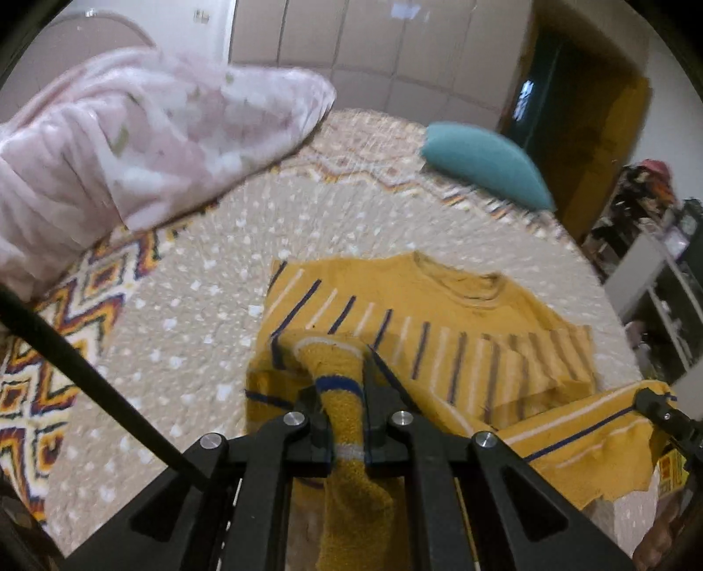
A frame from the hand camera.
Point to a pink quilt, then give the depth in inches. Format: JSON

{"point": [145, 145], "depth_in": 10.3}

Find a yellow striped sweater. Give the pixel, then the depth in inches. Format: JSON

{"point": [440, 308], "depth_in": 11.5}

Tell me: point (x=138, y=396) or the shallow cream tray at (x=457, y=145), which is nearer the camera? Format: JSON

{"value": null}

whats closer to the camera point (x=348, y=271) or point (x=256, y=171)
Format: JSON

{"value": "point (x=348, y=271)"}

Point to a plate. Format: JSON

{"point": null}

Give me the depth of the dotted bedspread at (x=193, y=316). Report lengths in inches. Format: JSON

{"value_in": 9.7}

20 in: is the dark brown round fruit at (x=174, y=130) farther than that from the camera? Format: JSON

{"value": null}

